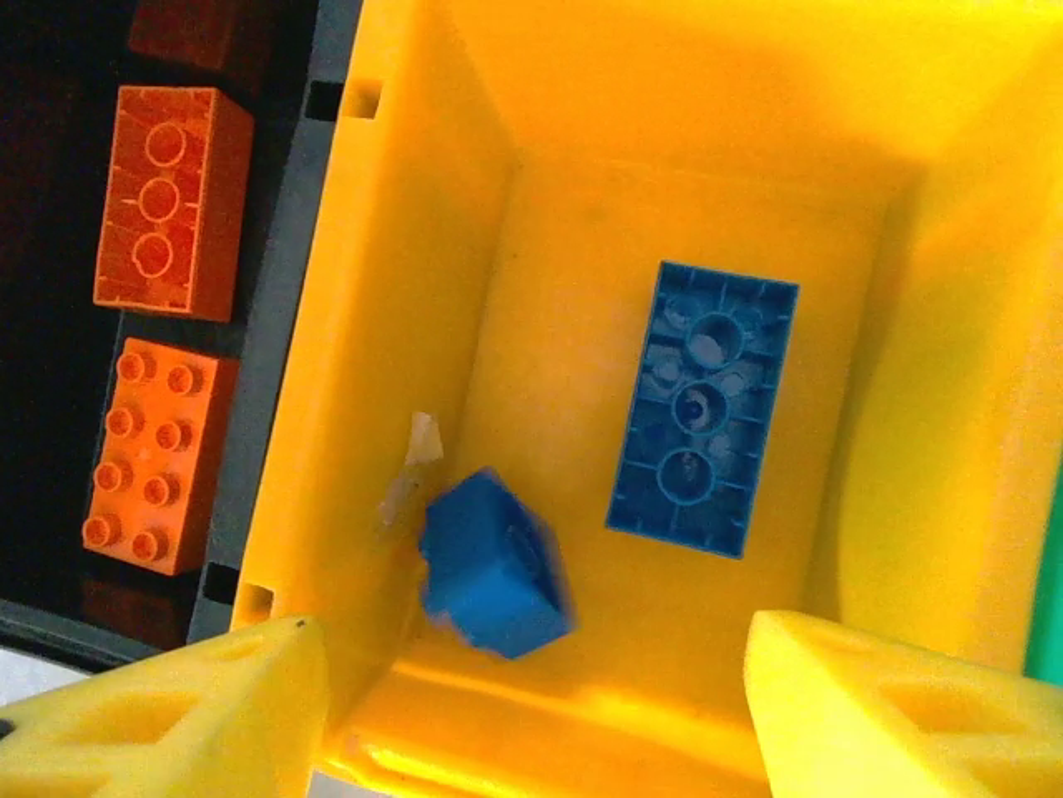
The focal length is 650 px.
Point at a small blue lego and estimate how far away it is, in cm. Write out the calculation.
Location: (492, 562)
Edges: (465, 479), (507, 657)
Apparent size = √((507 − 465)² + (657 − 479)²) = 183 px
Real size ≈ 4.3 cm
Distance from the camera = focal length × real size ÷ apparent size = 650 × 4.3 ÷ 183 = 15.3 cm
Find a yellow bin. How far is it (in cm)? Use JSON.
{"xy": [381, 301], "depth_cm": 12.0}
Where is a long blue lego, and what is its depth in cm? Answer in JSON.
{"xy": [701, 406], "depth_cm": 15.1}
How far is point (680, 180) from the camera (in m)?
0.174
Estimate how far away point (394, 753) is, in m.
0.140
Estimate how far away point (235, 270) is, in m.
0.198
